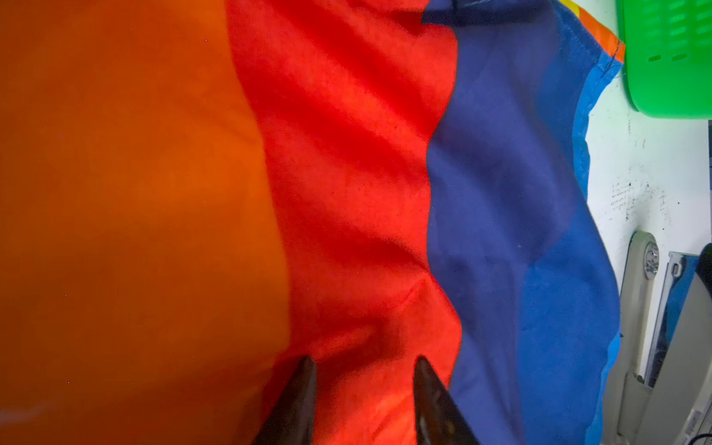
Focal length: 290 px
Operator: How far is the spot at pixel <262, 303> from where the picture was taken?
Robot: Approx. 88 millimetres.
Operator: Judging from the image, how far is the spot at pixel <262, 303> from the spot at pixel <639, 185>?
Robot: Approx. 347 millimetres.
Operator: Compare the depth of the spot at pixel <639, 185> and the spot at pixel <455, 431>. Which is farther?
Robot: The spot at pixel <639, 185>.
